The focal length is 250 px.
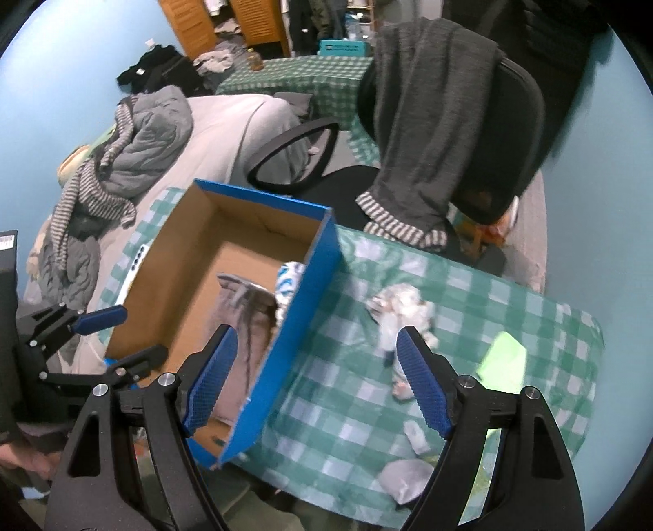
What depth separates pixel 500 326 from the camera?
0.880ft

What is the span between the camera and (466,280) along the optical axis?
0.30 metres

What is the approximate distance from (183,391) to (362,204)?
24.47 inches

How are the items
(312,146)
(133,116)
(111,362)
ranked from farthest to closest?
1. (312,146)
2. (133,116)
3. (111,362)

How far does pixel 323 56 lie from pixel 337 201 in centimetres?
142.5

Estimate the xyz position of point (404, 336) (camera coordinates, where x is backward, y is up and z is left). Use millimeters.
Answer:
(-106, -33, -40)

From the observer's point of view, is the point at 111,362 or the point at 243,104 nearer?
the point at 111,362

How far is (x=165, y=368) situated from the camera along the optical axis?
13.16 inches

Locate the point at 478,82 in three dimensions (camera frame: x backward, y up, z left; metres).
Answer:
(-0.289, 0.325, -0.292)

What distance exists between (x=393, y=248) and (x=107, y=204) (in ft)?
3.72

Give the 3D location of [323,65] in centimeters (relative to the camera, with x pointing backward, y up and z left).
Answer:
(-125.3, 128.5, -5.3)

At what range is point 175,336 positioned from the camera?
1.159 feet

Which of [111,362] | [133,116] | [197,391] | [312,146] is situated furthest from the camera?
[312,146]

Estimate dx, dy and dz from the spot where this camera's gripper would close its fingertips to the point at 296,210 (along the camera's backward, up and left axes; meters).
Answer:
(-0.154, 0.097, 0.023)

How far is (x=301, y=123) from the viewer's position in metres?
1.30

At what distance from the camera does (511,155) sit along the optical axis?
12.17 inches

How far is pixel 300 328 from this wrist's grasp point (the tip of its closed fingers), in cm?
16.1

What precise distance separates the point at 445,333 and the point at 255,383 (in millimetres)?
235

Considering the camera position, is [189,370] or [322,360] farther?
[322,360]

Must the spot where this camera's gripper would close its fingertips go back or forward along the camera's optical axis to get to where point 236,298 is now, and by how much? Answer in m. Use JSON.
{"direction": "forward", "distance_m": 0.146}

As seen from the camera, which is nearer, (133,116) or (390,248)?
(390,248)

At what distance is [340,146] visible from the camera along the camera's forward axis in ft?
4.58

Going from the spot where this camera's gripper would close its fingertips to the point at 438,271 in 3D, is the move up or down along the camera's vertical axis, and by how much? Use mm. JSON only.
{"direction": "up", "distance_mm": 27}

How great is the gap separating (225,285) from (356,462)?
11.18 inches

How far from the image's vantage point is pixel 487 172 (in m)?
0.38

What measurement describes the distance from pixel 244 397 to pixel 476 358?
0.30 metres

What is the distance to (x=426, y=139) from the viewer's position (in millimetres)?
458
